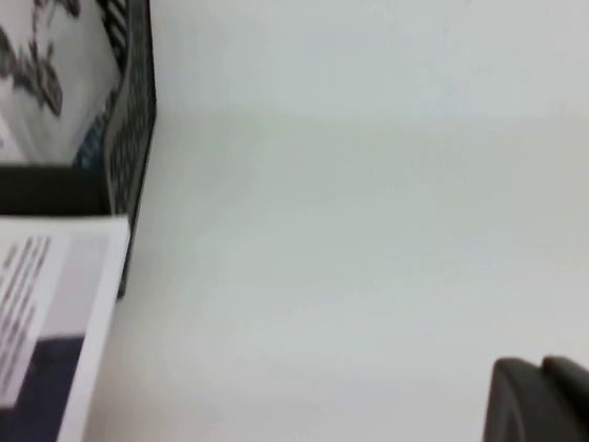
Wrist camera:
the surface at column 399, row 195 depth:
49.3 centimetres
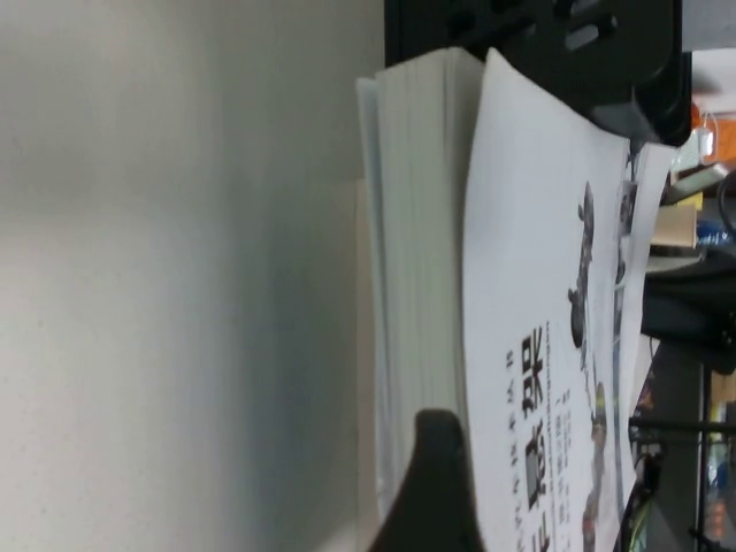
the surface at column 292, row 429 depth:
22.5 centimetres
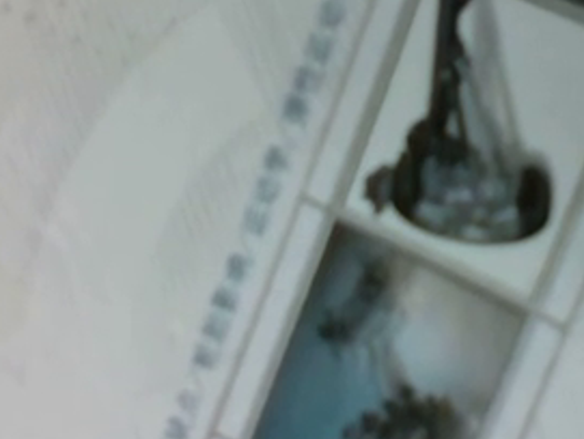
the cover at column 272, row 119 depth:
18.5 centimetres
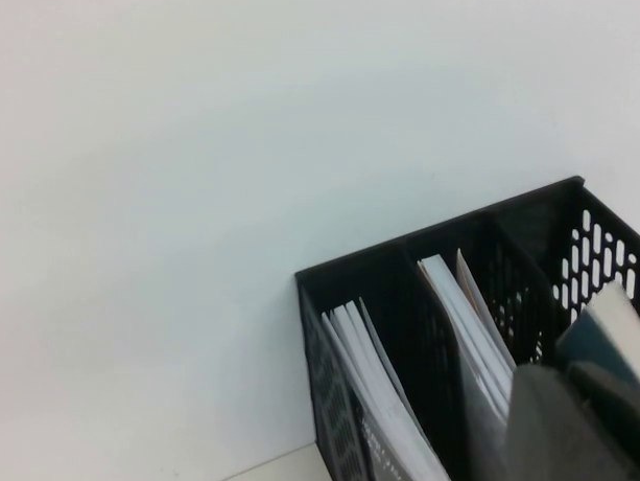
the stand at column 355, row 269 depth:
46.2 centimetres
